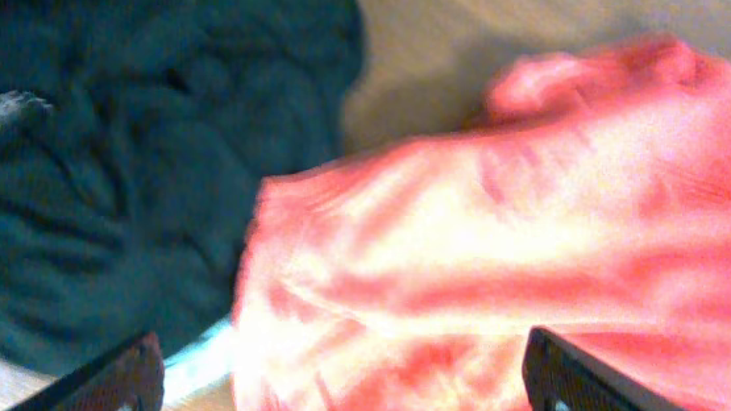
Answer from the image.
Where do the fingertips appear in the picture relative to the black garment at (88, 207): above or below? Below.
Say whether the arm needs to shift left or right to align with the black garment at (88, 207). Left.
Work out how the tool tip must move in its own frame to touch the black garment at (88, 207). Left: 123 millimetres, down: 20 millimetres and forward: 110 millimetres.
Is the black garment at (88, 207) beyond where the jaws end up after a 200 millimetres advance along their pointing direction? No.
